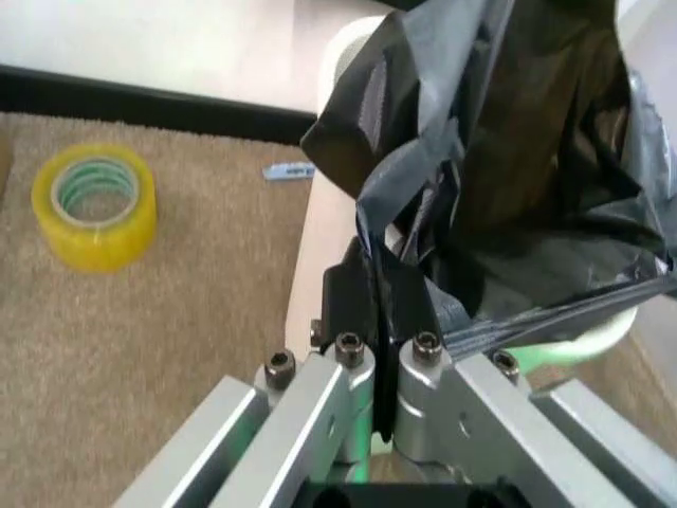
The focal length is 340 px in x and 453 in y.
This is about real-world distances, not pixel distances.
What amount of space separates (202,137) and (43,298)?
27.0 cm

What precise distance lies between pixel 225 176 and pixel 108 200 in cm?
15.6

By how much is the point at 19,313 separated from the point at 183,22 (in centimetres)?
31.5

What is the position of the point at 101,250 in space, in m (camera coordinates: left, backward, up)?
(0.269, -0.383, 0.005)

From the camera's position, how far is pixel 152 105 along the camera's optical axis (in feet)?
1.636

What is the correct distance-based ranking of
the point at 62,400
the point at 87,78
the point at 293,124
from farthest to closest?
the point at 293,124 > the point at 87,78 > the point at 62,400

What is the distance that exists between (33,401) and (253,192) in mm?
315

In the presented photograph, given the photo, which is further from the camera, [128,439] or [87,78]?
[87,78]

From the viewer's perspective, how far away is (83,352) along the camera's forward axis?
356 millimetres

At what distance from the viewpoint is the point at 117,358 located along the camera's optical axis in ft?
1.194

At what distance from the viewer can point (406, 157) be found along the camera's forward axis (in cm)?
13.6

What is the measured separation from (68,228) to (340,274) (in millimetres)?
390

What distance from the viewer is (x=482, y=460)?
0.244ft

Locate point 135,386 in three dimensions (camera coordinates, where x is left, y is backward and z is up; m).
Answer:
(0.214, -0.358, -0.104)

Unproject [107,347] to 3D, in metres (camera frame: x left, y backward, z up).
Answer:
(0.250, -0.366, -0.074)

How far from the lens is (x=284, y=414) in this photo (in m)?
0.071

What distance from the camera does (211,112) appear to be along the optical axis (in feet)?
1.732

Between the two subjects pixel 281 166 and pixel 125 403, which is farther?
pixel 281 166

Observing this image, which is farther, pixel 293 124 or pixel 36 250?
pixel 293 124

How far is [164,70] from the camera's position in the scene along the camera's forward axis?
47.6 centimetres

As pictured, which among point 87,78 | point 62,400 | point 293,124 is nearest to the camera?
point 62,400

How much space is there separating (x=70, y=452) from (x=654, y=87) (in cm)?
95.3

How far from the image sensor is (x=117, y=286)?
39.9 cm
